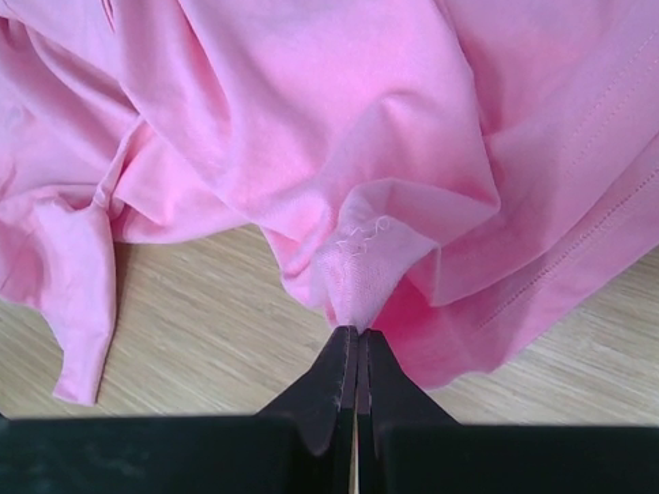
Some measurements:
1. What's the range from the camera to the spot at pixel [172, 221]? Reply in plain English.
It's 34.0 cm away.
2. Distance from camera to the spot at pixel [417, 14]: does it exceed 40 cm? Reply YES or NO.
NO
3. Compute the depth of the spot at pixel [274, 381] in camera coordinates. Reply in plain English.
I'd estimate 33.0 cm.
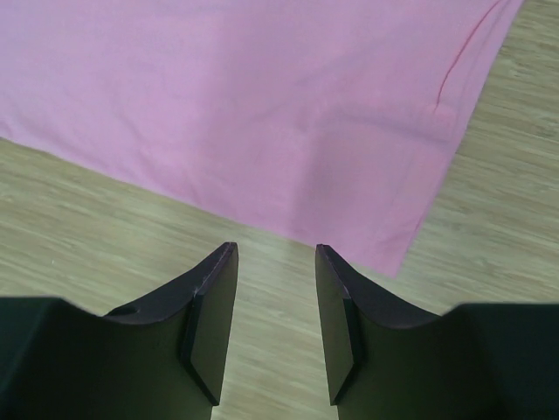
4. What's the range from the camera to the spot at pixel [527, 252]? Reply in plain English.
It's 22.3 cm away.
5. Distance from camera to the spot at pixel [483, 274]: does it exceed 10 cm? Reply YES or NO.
YES
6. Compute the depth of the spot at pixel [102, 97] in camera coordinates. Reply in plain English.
I'd estimate 25.4 cm.
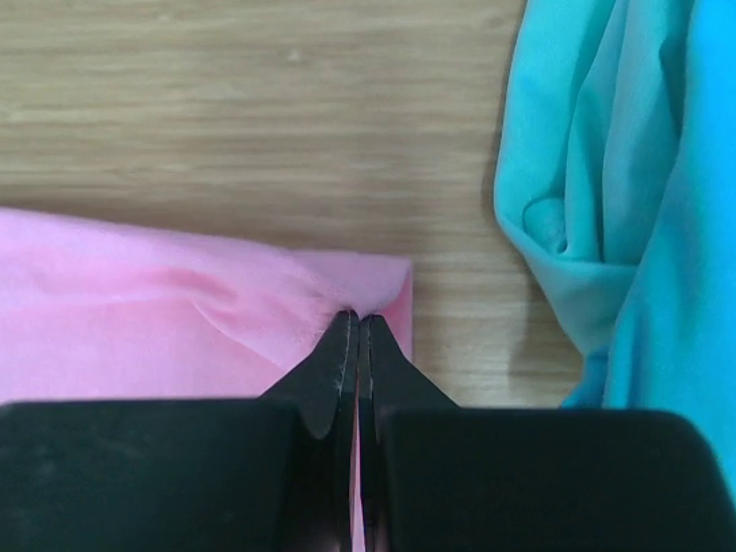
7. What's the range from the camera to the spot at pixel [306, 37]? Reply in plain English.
It's 17.7 cm away.
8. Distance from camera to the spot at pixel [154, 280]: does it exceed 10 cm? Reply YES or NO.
YES
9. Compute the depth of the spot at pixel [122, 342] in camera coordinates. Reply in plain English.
I'd estimate 18.7 cm.
